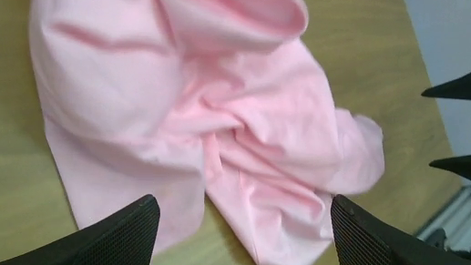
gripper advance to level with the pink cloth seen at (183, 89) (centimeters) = 13.9
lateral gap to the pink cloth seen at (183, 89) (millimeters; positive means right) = -52
